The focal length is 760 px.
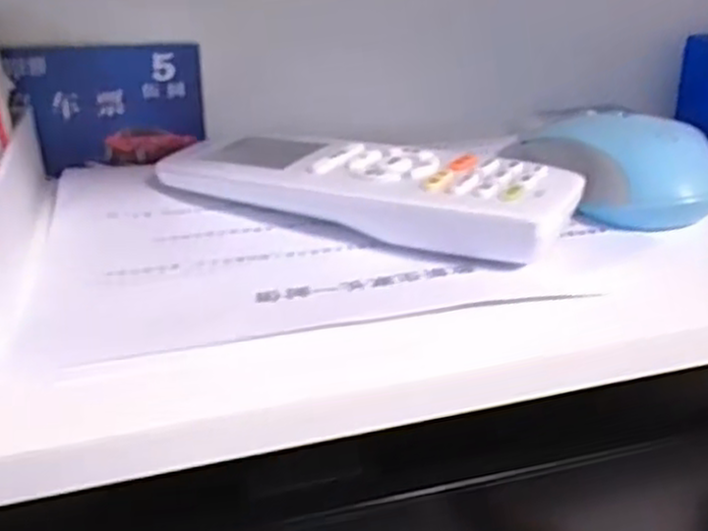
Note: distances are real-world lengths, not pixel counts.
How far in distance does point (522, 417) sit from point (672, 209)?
41.3 cm

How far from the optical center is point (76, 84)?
1.021 ft

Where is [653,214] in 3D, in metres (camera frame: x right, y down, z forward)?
(0.108, -0.018, 0.271)

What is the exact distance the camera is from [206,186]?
29.6 cm

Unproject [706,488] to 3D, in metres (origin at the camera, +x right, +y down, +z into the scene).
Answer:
(0.322, 0.203, 0.683)

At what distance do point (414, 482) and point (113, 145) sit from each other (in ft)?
1.40

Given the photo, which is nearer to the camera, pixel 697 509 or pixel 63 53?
pixel 63 53

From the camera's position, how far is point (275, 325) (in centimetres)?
22.6

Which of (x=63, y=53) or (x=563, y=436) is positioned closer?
(x=63, y=53)

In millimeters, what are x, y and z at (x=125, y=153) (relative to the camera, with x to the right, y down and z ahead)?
(-97, -48, 328)

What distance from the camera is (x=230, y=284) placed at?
0.804ft

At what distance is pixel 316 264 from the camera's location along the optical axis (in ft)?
0.83

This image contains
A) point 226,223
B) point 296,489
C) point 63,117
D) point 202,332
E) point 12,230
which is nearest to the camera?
point 202,332

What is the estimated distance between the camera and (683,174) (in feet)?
0.89

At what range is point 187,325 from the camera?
22.6cm

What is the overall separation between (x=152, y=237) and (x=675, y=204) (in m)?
0.19

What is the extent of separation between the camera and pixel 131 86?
31.7 centimetres

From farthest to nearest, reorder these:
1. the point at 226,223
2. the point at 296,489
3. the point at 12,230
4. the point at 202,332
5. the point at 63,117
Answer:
1. the point at 296,489
2. the point at 63,117
3. the point at 226,223
4. the point at 12,230
5. the point at 202,332

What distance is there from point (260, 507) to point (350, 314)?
0.45 meters

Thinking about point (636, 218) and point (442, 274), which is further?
point (636, 218)

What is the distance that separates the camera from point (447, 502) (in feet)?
2.10

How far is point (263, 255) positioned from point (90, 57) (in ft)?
0.39
